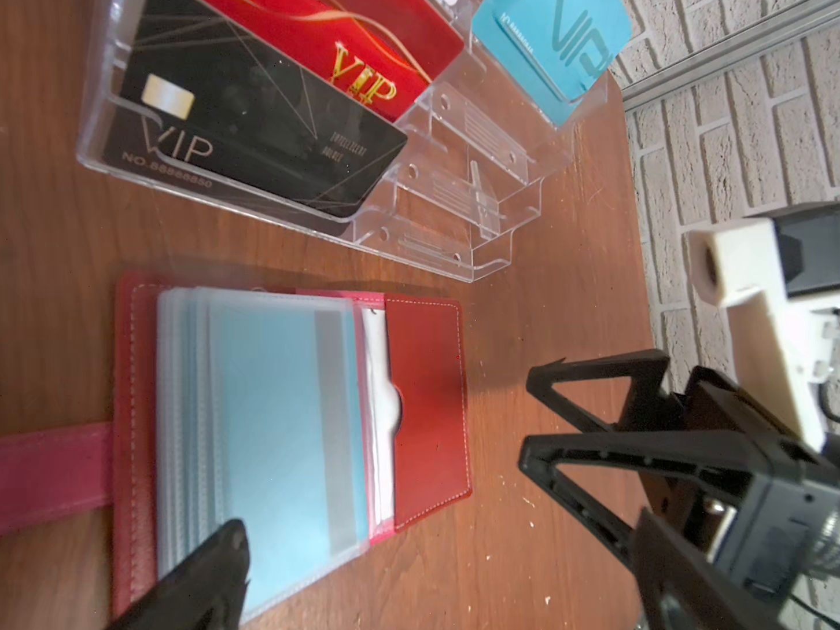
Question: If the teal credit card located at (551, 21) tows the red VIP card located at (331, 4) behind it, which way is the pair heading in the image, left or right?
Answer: Right

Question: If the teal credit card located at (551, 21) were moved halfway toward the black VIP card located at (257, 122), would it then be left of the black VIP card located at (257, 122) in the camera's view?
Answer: No

